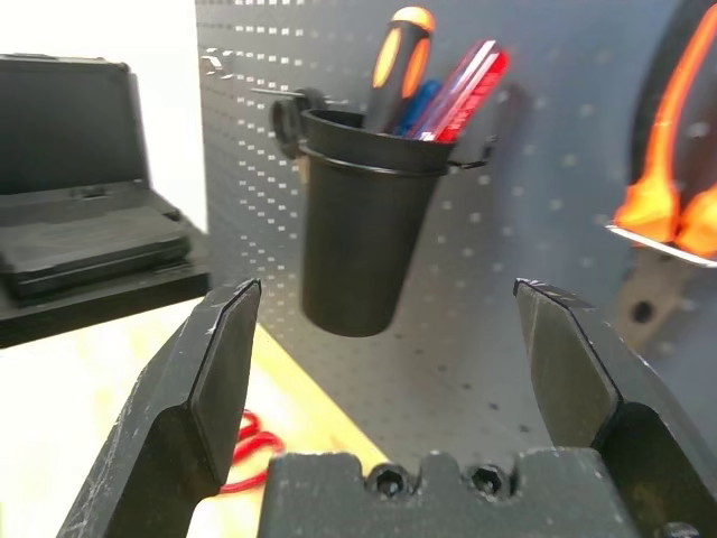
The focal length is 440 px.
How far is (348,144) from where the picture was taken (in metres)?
0.212

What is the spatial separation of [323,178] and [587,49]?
14.3 centimetres

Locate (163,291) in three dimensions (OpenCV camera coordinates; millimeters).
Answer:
(-388, 51, 899)

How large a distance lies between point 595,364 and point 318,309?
0.625 feet

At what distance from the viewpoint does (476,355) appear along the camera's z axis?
1.016ft

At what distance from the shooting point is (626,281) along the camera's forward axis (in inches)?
7.85

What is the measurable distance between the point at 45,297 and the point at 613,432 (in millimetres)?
942

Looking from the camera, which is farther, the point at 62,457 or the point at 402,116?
the point at 62,457

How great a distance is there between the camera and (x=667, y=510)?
70 mm

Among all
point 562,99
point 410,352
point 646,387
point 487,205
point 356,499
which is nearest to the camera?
point 356,499

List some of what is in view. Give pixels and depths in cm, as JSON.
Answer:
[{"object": "black cup", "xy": [365, 224], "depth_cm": 23.0}]

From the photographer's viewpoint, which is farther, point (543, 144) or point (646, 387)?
point (543, 144)

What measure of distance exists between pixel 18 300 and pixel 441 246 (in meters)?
0.806

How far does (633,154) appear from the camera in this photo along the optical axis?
0.580ft

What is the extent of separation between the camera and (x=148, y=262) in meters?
0.921

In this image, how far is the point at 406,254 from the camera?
249 millimetres

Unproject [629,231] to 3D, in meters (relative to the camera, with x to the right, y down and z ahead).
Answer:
(0.115, -0.015, 0.186)

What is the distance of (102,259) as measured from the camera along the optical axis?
0.852m
